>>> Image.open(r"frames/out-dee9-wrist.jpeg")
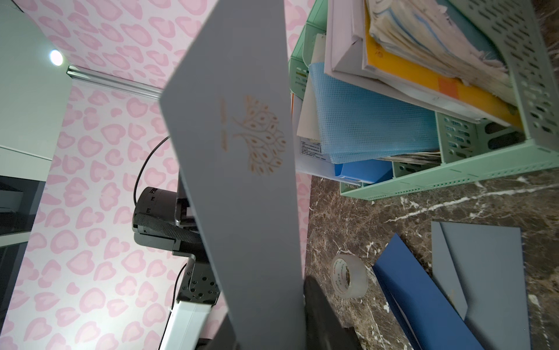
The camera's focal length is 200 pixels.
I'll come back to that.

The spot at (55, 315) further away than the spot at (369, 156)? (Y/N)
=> Y.
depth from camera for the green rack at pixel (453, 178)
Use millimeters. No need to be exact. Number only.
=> 307
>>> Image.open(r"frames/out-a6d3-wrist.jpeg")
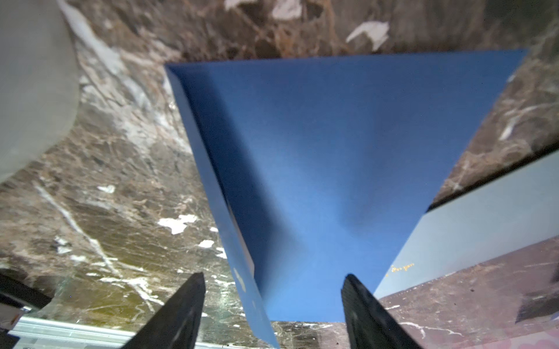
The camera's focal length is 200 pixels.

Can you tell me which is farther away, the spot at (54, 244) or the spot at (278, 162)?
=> spot at (54, 244)
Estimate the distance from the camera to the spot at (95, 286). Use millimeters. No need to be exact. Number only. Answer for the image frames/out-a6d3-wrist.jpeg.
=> 150
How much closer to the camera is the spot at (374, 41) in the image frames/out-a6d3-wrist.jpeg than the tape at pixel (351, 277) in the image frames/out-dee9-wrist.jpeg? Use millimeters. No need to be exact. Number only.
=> 417
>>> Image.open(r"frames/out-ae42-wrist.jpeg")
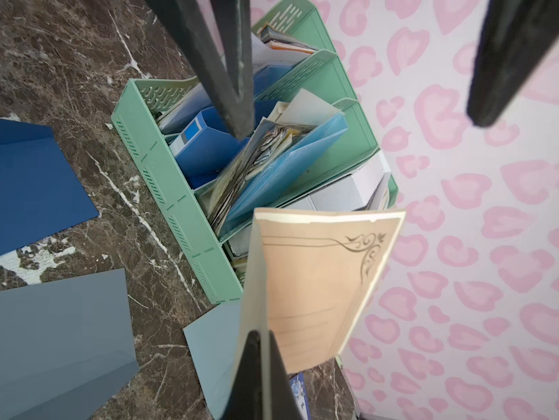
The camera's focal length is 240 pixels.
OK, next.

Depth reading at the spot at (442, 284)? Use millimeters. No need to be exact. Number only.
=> 496
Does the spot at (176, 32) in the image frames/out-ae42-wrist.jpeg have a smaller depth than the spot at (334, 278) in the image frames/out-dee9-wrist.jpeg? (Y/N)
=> Y.
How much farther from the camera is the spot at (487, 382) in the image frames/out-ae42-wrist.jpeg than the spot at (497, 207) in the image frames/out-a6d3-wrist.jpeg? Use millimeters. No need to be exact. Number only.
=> 386
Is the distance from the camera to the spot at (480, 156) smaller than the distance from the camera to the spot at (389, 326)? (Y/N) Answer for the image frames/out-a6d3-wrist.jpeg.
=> N.
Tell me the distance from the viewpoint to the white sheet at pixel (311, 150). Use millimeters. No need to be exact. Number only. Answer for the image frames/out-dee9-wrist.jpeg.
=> 400
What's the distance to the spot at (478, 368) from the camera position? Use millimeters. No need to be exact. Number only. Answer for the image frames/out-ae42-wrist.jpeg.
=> 502
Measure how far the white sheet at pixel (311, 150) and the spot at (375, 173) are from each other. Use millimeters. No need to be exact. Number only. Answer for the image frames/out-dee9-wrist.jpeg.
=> 131
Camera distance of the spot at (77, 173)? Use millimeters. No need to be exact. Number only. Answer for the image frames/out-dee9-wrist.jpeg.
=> 670
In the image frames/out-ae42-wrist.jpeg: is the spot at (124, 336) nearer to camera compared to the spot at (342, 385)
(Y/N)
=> Y.
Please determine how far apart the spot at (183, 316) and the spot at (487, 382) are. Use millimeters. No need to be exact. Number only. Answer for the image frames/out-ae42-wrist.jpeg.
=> 600
